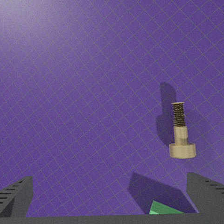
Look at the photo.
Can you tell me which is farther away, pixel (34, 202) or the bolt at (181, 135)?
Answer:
Pixel (34, 202)
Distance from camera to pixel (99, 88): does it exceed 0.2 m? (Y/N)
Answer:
Y
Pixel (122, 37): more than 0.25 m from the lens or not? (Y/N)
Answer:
Y
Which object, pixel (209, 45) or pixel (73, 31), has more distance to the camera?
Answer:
Pixel (73, 31)
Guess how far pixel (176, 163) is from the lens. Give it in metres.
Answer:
0.379 m
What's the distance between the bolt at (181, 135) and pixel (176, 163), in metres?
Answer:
0.057 m
